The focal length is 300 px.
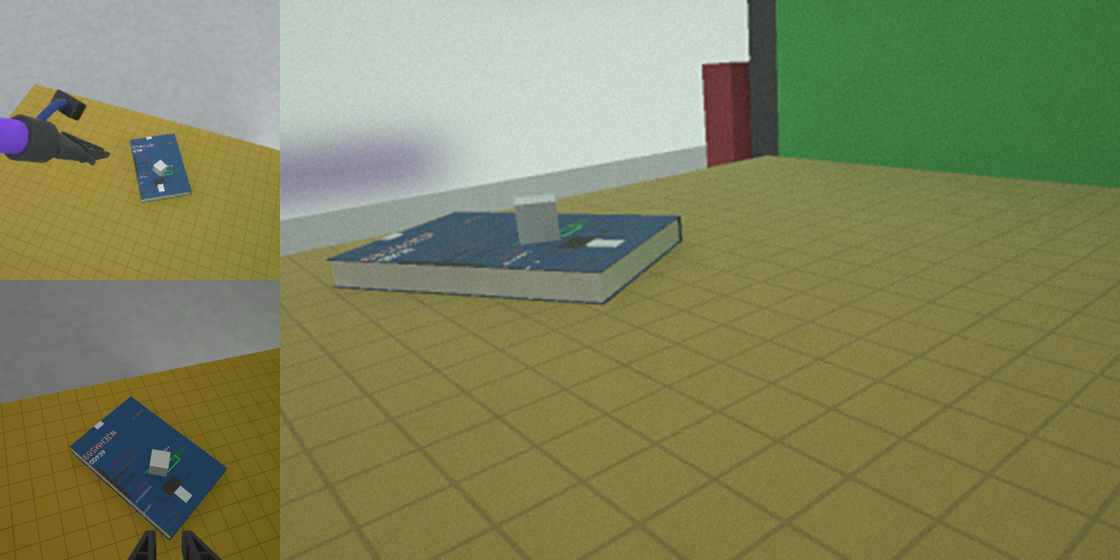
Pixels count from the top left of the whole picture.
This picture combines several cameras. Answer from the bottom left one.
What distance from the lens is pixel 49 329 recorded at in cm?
174.7

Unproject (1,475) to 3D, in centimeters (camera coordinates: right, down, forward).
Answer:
(-21.3, 8.6, 46.4)

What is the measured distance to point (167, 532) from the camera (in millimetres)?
404

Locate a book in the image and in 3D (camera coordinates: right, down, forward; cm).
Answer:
(129,461), at (-1.6, 6.5, 46.4)

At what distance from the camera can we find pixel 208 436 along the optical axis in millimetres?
522

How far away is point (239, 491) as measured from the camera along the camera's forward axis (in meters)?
0.465

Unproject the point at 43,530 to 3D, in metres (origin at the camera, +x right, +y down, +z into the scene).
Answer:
(-0.136, 0.154, 0.420)

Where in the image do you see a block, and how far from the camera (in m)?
(159, 463), 0.434 m

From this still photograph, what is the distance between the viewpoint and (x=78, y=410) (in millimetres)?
541

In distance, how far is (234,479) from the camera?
1.564ft

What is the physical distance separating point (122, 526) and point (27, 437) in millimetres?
217

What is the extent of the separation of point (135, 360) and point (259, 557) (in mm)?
1348

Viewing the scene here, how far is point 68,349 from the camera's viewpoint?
1.659 metres

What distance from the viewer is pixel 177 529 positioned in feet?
1.337
